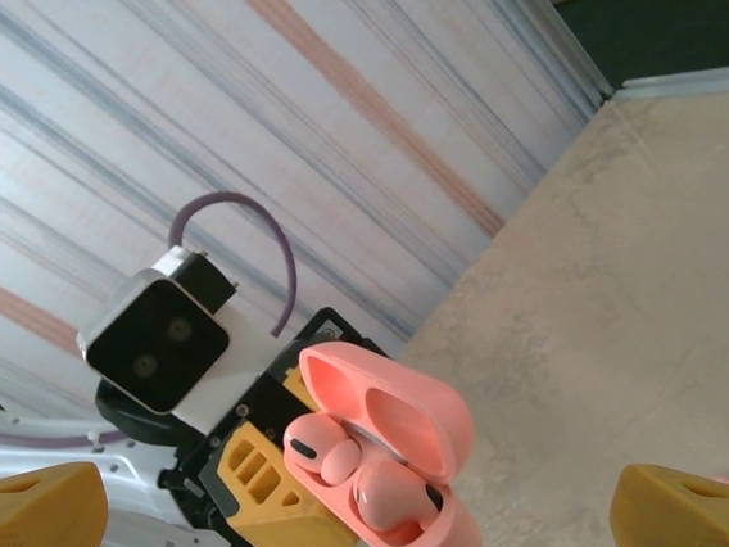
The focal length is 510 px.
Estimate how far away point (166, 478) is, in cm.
32.9
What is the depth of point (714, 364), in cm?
40.3
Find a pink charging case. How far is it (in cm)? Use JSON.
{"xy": [403, 416], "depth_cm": 11.7}
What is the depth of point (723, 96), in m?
0.564
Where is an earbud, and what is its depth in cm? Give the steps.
Position in the image: (318, 443)
Opposite edges: (303, 468), (341, 426)
Size in the image = sqrt((341 - 303)^2 + (468 - 426)^2) = 57 px
Real size ≈ 1.5 cm
Depth = focal length * real size / size in the image = 510 * 1.5 / 57 = 13.4 cm
